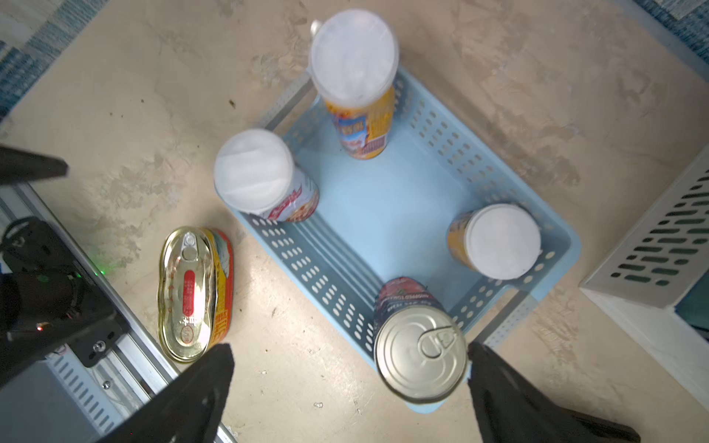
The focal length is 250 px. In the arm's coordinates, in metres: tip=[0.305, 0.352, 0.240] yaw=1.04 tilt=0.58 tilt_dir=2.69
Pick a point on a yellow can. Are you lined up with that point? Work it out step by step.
Yellow can: pixel (498, 241)
Spot straight below the gripper: (359, 284)
Error right in the image ~ 0.132 m
Error up in the image ~ 0.050 m
Image right, in the arm's axes = (cos(yaw), sin(yaw)) = (cos(1.04), sin(1.04)) = (0.506, 0.862)
Image up, in the arm's axes = (-sin(yaw), cos(yaw)) = (-0.862, 0.506)
Move = error right * image right + error up * image up = 0.132 * (0.506, 0.862) + 0.050 * (-0.862, 0.506) = (0.024, 0.139) m
Target = tip + move = (0.305, 0.352) + (0.024, 0.139) = (0.329, 0.491) m
Distance to move = sqrt(0.024**2 + 0.139**2) = 0.141 m
Lined up (within 0.02 m)? 0.141 >= 0.02, so no
